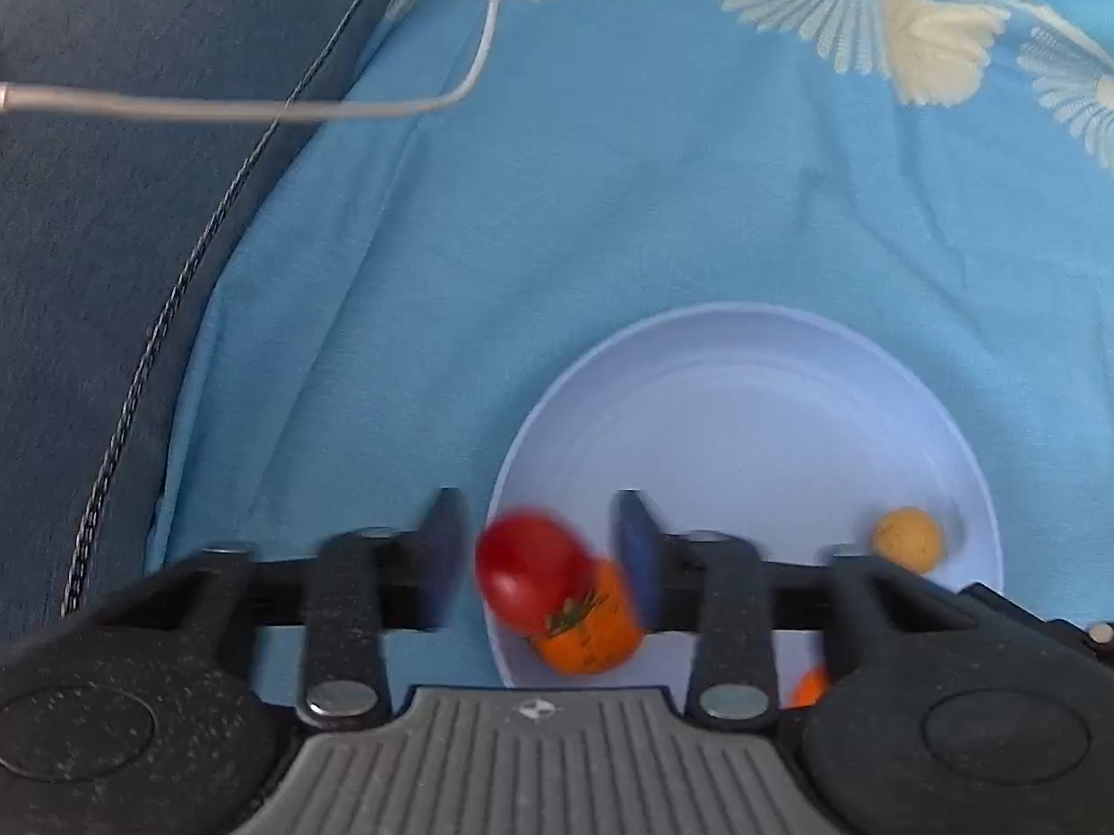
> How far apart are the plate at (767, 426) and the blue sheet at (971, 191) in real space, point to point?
They're about 22.7 cm apart.
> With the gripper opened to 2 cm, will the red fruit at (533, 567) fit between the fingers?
No.
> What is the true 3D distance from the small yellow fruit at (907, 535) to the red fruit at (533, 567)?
approx 14.3 cm
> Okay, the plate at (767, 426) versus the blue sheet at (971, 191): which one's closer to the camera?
The plate is closer.
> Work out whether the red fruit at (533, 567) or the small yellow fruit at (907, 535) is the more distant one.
The small yellow fruit is further.
